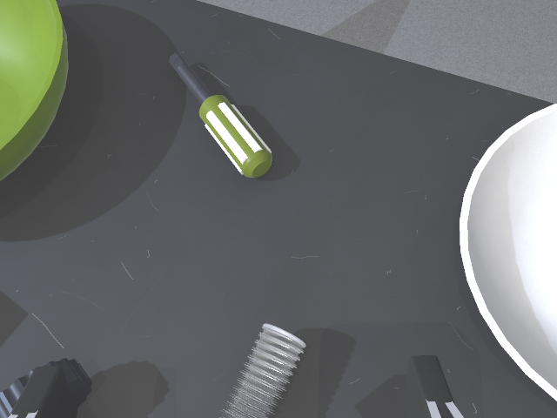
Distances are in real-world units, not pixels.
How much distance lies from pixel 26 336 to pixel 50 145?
4.11 inches

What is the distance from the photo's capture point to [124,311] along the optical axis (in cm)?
23.1

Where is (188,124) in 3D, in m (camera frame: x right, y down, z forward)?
(-0.049, -0.046, 0.272)

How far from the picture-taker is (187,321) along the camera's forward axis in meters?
0.226

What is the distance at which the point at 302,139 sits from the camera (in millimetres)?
259

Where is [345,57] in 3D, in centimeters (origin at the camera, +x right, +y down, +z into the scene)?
(3.7, -8.4, 27.8)

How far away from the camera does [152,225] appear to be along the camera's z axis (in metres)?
0.248

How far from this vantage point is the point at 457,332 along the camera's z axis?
0.210 m

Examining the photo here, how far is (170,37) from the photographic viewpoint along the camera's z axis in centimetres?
30.0

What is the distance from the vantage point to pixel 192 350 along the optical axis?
8.67 inches

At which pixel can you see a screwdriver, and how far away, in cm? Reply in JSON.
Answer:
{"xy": [227, 125], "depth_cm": 24.7}

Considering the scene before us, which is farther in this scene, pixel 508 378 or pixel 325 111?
pixel 325 111

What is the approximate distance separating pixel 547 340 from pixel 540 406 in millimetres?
26

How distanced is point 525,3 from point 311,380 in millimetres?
1600

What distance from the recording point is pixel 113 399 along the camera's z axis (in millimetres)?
215

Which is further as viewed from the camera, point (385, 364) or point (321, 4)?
point (321, 4)

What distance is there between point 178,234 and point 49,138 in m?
0.100

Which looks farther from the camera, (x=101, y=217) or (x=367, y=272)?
(x=101, y=217)
